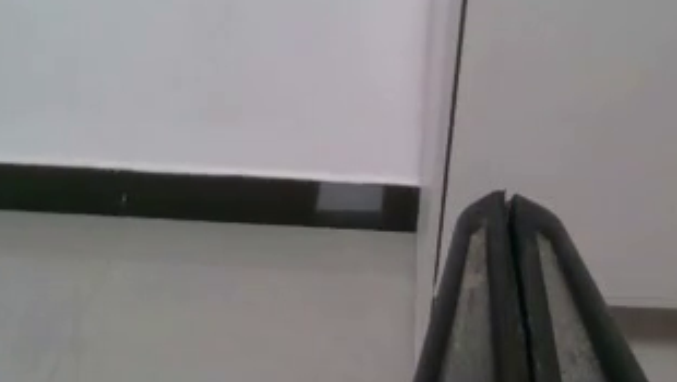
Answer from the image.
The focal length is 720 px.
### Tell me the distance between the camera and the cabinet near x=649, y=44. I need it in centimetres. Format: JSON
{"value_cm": 55.7}

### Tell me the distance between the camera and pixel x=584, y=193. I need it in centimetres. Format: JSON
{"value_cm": 64.3}

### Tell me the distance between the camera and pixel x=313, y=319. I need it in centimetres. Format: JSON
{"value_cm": 89.1}

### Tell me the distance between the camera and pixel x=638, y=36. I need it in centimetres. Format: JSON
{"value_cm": 55.4}

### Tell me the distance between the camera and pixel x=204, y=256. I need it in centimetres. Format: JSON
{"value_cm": 97.2}

